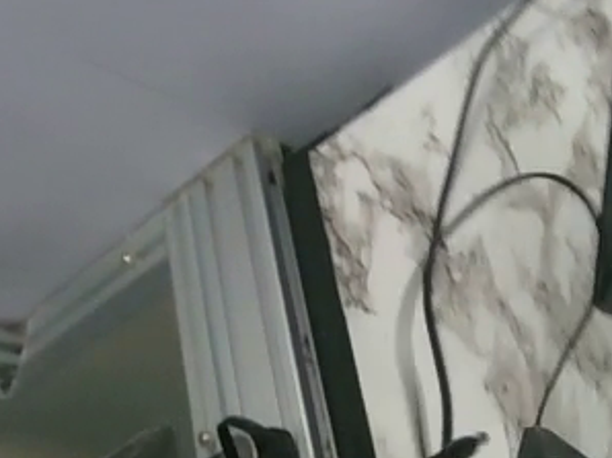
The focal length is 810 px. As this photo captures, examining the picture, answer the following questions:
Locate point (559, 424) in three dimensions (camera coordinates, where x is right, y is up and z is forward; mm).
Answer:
(109, -83, 331)

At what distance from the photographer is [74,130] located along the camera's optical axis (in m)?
0.494

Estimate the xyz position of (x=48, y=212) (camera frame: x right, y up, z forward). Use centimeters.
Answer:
(-16.9, 0.9, 55.3)

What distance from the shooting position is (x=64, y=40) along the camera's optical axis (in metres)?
0.437

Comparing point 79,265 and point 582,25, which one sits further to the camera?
point 79,265

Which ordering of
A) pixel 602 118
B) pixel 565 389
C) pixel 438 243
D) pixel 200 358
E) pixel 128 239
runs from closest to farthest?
pixel 565 389 < pixel 602 118 < pixel 438 243 < pixel 200 358 < pixel 128 239

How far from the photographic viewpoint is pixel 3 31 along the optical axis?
0.425m

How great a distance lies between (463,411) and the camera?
36.7 centimetres

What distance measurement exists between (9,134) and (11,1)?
0.318 ft

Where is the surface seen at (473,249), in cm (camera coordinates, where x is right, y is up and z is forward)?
(8.2, -1.0, 38.9)

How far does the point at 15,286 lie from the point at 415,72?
1.096ft

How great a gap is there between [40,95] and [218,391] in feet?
0.633

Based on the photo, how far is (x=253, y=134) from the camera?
0.528m

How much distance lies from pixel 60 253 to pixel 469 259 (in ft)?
1.074

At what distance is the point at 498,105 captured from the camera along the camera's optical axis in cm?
40.4

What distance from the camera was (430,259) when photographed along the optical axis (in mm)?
405

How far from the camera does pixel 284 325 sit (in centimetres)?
46.3

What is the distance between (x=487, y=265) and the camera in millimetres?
381

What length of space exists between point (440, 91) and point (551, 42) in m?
0.065

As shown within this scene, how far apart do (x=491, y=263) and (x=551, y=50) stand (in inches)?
4.20

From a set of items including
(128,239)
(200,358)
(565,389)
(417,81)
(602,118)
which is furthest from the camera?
(128,239)

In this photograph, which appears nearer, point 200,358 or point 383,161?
point 383,161

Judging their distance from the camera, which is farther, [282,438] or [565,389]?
[282,438]
